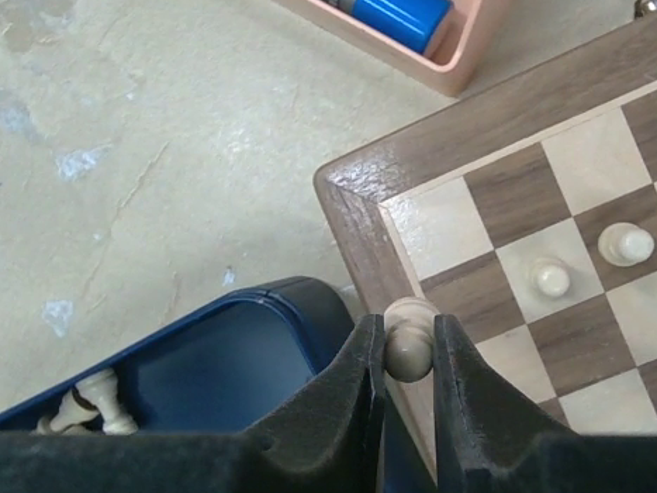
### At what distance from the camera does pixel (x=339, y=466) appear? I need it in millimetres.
Pixel (x=339, y=466) sits about 62 millimetres away.

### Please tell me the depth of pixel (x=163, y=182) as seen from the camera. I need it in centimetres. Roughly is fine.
Maybe 28 centimetres.

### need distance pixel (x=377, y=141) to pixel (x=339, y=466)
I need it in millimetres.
They're about 180 millimetres apart.

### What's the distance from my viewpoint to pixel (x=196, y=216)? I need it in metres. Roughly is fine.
About 0.28 metres from the camera.

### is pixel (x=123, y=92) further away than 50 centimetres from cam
No.

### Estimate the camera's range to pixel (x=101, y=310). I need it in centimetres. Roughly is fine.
The camera is 29 centimetres from pixel (x=101, y=310).

